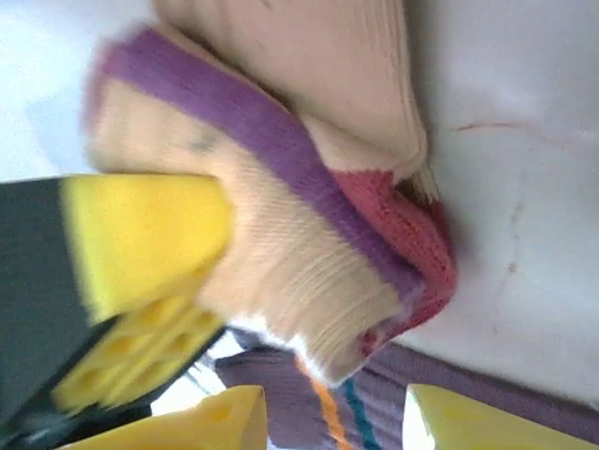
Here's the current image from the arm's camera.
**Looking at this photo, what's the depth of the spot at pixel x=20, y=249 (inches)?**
4.8in

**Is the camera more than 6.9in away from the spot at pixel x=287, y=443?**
yes

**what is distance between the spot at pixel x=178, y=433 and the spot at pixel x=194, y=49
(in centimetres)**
8.4cm

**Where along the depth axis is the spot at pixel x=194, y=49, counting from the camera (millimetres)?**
122mm

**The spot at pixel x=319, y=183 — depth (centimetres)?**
10.7cm

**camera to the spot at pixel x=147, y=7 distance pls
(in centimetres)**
15.1cm

